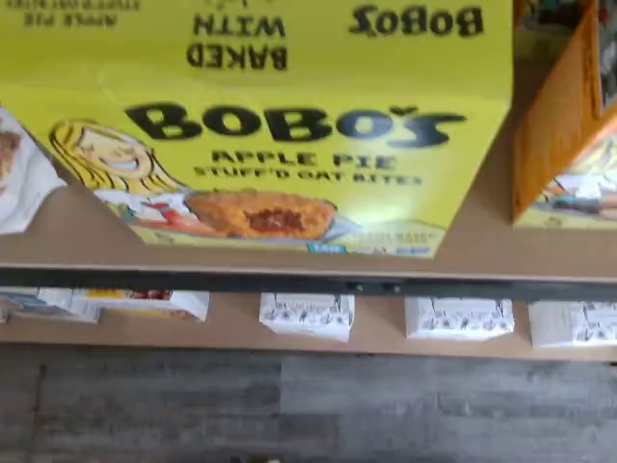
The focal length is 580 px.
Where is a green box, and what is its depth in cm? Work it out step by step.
Location: (280, 144)
Edges: (23, 128), (498, 128)
Span in the image = 498 - 23 = 475 px
Physical span ≈ 15.5 cm
Distance = focal length * physical span / span in the image = 580 * 15.5 / 475 = 18.9 cm
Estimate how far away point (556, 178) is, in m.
0.243
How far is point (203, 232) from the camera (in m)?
0.284
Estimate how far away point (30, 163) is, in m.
0.298
